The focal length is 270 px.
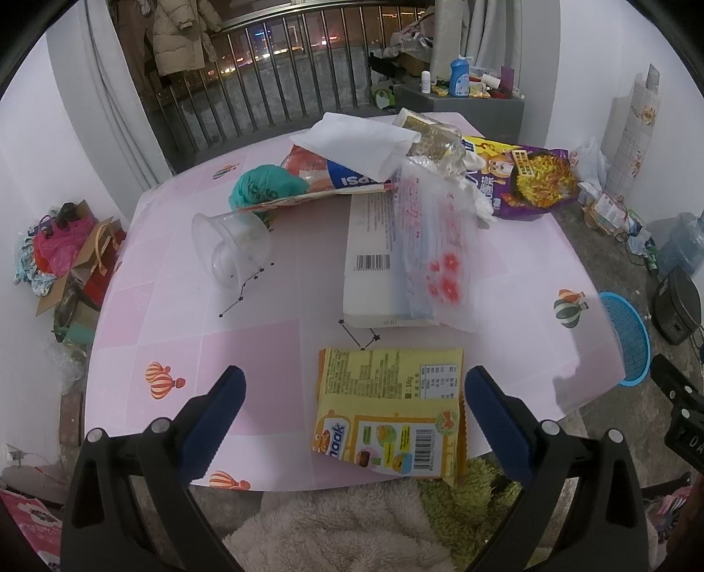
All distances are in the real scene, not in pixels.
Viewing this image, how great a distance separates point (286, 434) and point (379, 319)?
104 mm

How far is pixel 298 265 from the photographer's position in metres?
0.257

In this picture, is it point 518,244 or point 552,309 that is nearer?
point 552,309

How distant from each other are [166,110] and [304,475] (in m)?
2.729

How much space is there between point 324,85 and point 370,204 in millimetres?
2308

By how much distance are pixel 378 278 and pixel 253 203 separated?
0.157 meters

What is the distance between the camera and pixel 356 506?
135 millimetres

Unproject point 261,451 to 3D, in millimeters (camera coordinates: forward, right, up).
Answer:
(162, -63, -109)

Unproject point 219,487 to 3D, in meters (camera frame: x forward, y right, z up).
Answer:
(0.145, -0.097, -0.139)

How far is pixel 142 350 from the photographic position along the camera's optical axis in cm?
22.3

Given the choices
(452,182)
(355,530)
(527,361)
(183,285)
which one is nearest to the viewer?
(355,530)

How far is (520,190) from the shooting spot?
0.260m

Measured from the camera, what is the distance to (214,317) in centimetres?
23.6

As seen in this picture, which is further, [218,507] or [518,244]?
[518,244]

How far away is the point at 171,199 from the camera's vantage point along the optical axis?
40.9 cm

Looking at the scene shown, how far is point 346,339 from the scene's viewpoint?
20.6 cm

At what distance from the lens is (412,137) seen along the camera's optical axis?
217mm

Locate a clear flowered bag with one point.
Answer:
[434, 247]
